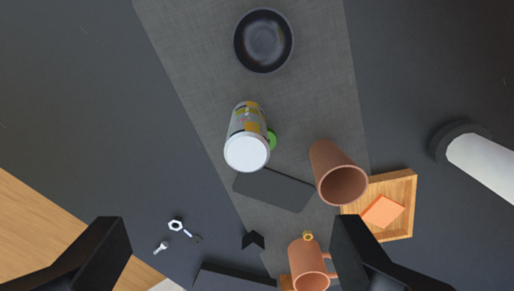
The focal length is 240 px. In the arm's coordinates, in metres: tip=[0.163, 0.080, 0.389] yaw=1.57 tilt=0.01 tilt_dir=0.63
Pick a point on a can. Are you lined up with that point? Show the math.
Can: at (247, 138)
Spot straight below the gripper: (245, 85)
Offset right in the picture ≈ 0.005 m
Offset up in the picture ≈ -0.030 m
Picture right, in the arm's axes = (cos(yaw), sin(yaw)) = (cos(1.57), sin(1.57)) = (0.001, 1.000)
Picture up, in the arm's axes = (-sin(yaw), cos(yaw)) = (-1.000, 0.001)
Move = offset right · picture right + offset up · picture up = 0.005 · (0.001, 1.000) + (-0.030) · (-1.000, 0.001) = (0.030, 0.005) m
Target = tip + move = (0.163, 0.080) + (0.030, 0.005) = (0.193, 0.085) m
Length of the move = √(0.030² + 0.005²) = 0.030 m
Lined up (within 0.02 m)? 0.030 ≥ 0.02, so no
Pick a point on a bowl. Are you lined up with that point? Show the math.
Bowl: at (262, 40)
Spot straight below the gripper: (245, 85)
Offset right in the picture ≈ 0.026 m
Offset up in the picture ≈ 0.063 m
Picture right, in the arm's axes = (cos(yaw), sin(yaw)) = (cos(1.57), sin(1.57)) = (0.001, 1.000)
Picture up, in the arm's axes = (-sin(yaw), cos(yaw)) = (-1.000, 0.001)
Move = offset right · picture right + offset up · picture up = 0.026 · (0.001, 1.000) + 0.063 · (-1.000, 0.001) = (-0.063, 0.026) m
Target = tip + move = (0.163, 0.080) + (-0.063, 0.026) = (0.100, 0.106) m
Length of the move = √((-0.063)² + 0.026²) = 0.068 m
Lined up (within 0.02 m)? 0.068 ≥ 0.02, so no
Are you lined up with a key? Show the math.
Key: at (194, 237)
Spot straight below the gripper: (245, 85)
Offset right in the picture ≈ -0.117 m
Offset up in the picture ≈ -0.320 m
Picture right, in the arm's axes = (cos(yaw), sin(yaw)) = (cos(1.57), sin(1.57)) = (0.001, 1.000)
Picture up, in the arm's axes = (-sin(yaw), cos(yaw)) = (-1.000, 0.001)
Move = offset right · picture right + offset up · picture up = -0.117 · (0.001, 1.000) + (-0.320) · (-1.000, 0.001) = (0.320, -0.117) m
Target = tip + move = (0.163, 0.080) + (0.320, -0.117) = (0.483, -0.037) m
Length of the move = √(0.320² + (-0.117)²) = 0.341 m
Lined up (within 0.02 m)? 0.341 ≥ 0.02, so no
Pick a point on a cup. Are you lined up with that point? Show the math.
Cup: at (339, 180)
Spot straight below the gripper: (245, 85)
Offset right in the picture ≈ 0.148 m
Offset up in the picture ≈ -0.140 m
Picture right, in the arm's axes = (cos(yaw), sin(yaw)) = (cos(1.57), sin(1.57)) = (0.001, 1.000)
Picture up, in the arm's axes = (-sin(yaw), cos(yaw)) = (-1.000, 0.001)
Move = offset right · picture right + offset up · picture up = 0.148 · (0.001, 1.000) + (-0.140) · (-1.000, 0.001) = (0.140, 0.148) m
Target = tip + move = (0.163, 0.080) + (0.140, 0.148) = (0.303, 0.228) m
Length of the move = √(0.140² + 0.148²) = 0.204 m
Lined up (within 0.02 m)? 0.204 ≥ 0.02, so no
